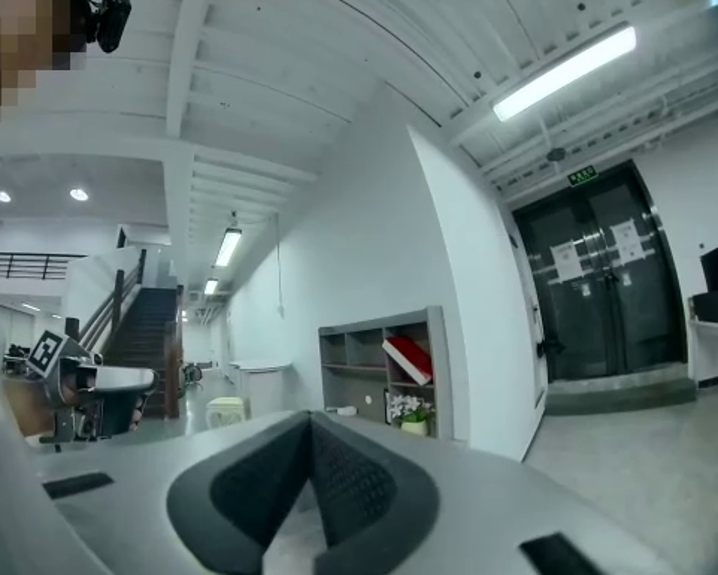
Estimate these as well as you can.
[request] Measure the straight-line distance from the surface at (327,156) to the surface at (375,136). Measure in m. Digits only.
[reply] 0.72
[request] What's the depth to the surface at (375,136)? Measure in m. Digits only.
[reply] 1.65
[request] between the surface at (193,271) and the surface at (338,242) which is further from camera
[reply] surface at (193,271)
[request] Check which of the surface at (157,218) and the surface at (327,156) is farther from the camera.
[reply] surface at (157,218)
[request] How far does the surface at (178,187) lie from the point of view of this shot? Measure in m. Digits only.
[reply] 1.76
